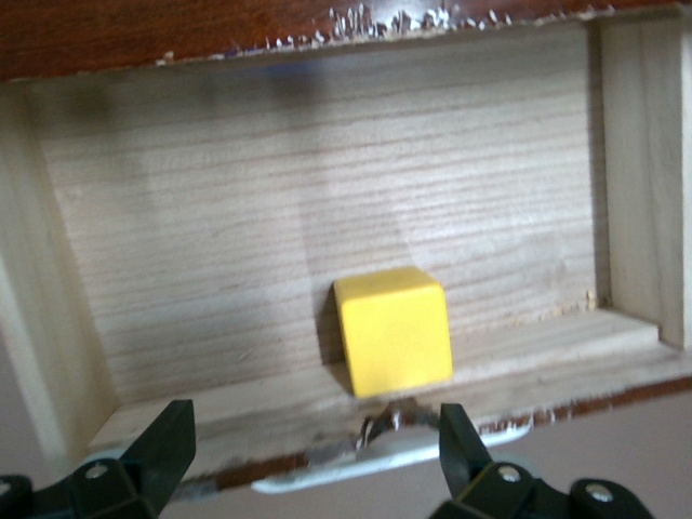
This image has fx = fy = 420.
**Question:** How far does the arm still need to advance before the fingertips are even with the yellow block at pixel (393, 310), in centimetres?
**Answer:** About 3.6 cm along the axis.

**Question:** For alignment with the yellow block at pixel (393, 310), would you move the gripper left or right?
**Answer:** The yellow block at pixel (393, 310)? right.

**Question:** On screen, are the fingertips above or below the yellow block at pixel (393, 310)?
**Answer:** In the picture, the fingertips are below the yellow block at pixel (393, 310).

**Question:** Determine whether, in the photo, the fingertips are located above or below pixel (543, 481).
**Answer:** The fingertips appear above pixel (543, 481) in the photo.

